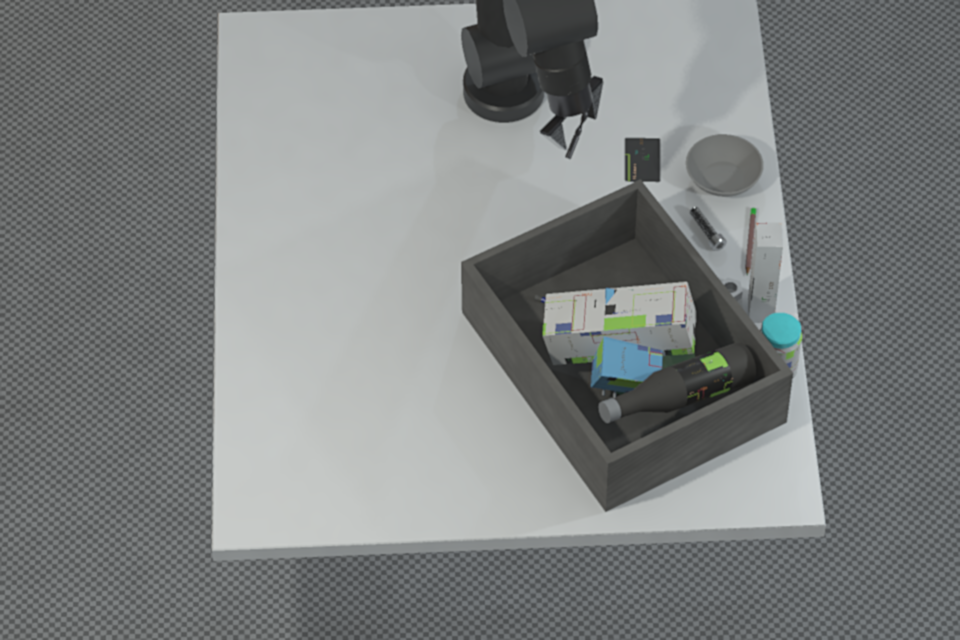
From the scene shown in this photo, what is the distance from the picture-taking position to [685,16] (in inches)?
187.90

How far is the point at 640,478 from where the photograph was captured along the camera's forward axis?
420.3 cm

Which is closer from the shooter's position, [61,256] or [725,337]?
[725,337]

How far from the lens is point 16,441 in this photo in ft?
17.431

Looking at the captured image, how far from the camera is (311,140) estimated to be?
4.626 metres

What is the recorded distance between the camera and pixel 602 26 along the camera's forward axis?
4761 mm

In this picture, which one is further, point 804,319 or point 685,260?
point 804,319

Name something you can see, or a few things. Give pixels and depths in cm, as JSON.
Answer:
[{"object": "bolt", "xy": [708, 230], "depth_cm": 449.5}, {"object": "pencil", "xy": [750, 240], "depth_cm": 449.5}]

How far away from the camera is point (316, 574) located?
202.61 inches

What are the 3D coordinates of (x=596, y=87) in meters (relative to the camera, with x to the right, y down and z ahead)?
(0.164, -0.328, 4.304)

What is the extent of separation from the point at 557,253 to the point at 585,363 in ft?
0.565

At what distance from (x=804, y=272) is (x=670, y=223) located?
119.4cm

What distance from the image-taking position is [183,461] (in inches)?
208.09

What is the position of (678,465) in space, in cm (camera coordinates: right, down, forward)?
(27.5, 20.2, 423.4)

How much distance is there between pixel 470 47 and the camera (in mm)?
4575

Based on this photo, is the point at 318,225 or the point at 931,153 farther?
the point at 931,153

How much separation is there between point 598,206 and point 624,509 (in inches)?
18.04

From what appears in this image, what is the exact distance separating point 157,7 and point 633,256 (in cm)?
174.6
